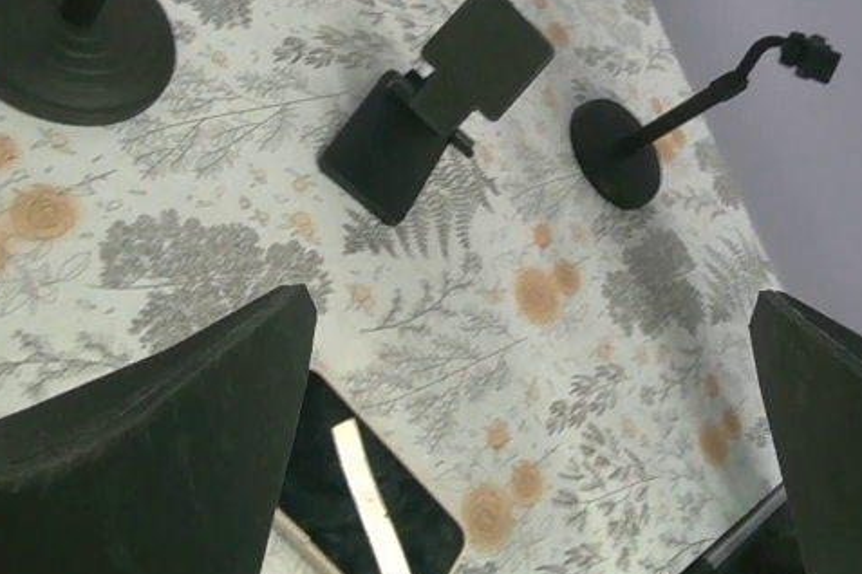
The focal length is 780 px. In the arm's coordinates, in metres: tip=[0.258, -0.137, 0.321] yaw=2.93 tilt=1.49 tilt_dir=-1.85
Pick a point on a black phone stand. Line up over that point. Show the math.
Black phone stand: at (487, 51)
Spot straight below the gripper: (81, 538)
Error right in the image ≈ 0.124 m
Error up in the image ≈ 0.298 m
Image right, in the arm's axes = (cos(yaw), sin(yaw)) = (cos(2.93), sin(2.93)) = (-0.978, 0.210)
Image up, in the arm's axes = (-sin(yaw), cos(yaw)) = (-0.210, -0.978)
Move = error right × image right + error up × image up = 0.124 × (-0.978, 0.210) + 0.298 × (-0.210, -0.978) = (-0.184, -0.265) m
Goal = tip + move = (0.258, -0.137) + (-0.184, -0.265) = (0.074, -0.402) m
Distance to move = √((-0.184)² + (-0.265)²) = 0.323 m
Lined up to begin with (within 0.02 m)? 0.323 ≥ 0.02, so no
